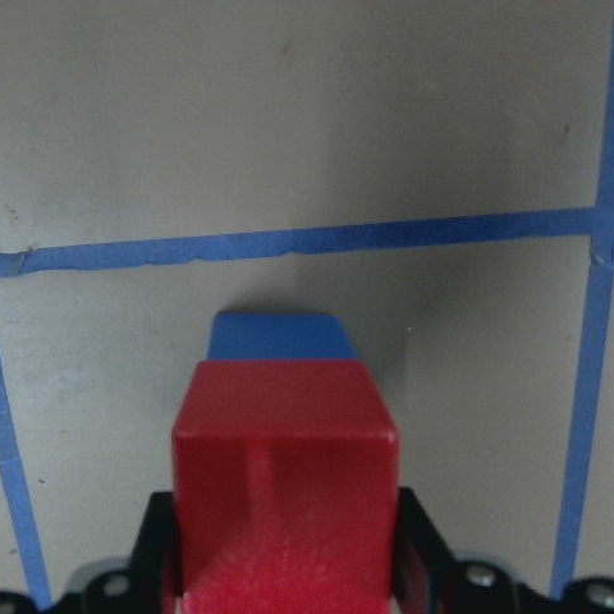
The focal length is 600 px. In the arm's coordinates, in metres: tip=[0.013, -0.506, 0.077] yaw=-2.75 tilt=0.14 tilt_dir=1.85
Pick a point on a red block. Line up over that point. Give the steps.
Red block: at (284, 486)
Going straight down, the gripper lands at: (279, 521)
Gap right in the image ≈ 0.001 m
Gap up in the image ≈ 0.020 m
Image right, in the arm's axes = (cos(yaw), sin(yaw)) = (cos(-2.75), sin(-2.75)) = (-0.924, -0.382)
Image up, in the arm's axes = (-sin(yaw), cos(yaw)) = (0.382, -0.924)
Move = gap right · image right + gap up · image up = 0.001 · (-0.924, -0.382) + 0.020 · (0.382, -0.924) = (0.007, -0.019) m
Goal = tip + move = (0.013, -0.506) + (0.007, -0.019) = (0.020, -0.525) m
Length of the move = √(0.007² + (-0.019)²) = 0.02025 m
Already lined up (within 0.02 m)? 0.02025 ≥ 0.02, so no
